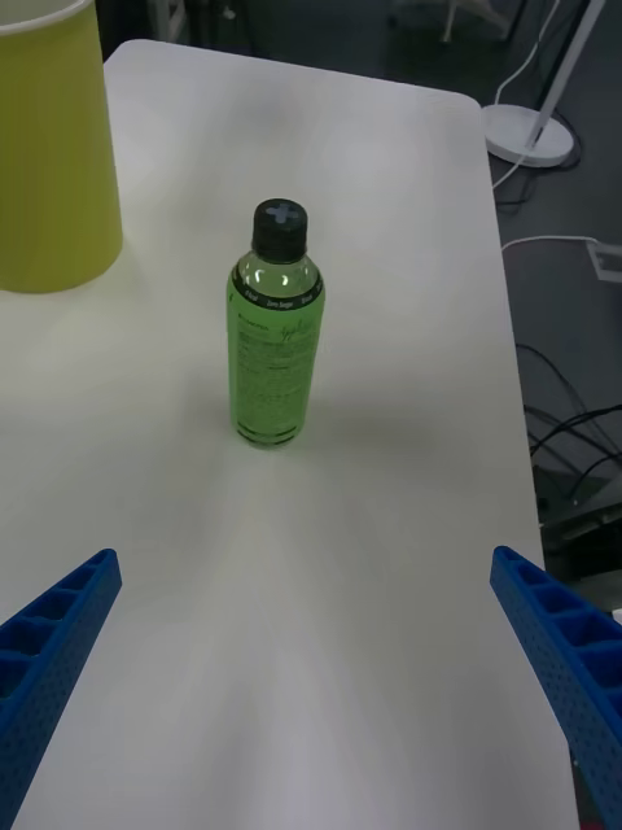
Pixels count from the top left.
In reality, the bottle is 60 mm wide.
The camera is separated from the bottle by 299 mm.
